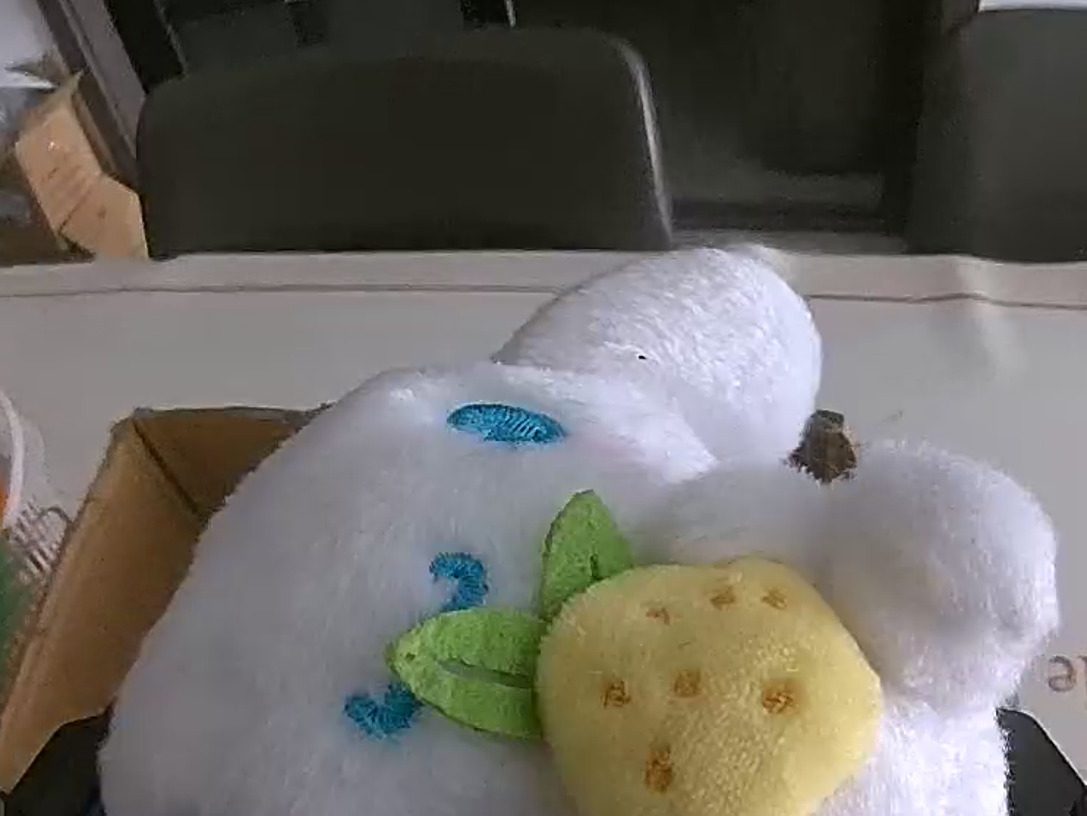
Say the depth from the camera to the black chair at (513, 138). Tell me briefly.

Approximately 20.5 inches.

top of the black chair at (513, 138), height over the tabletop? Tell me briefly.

It reaches 4.2 inches.

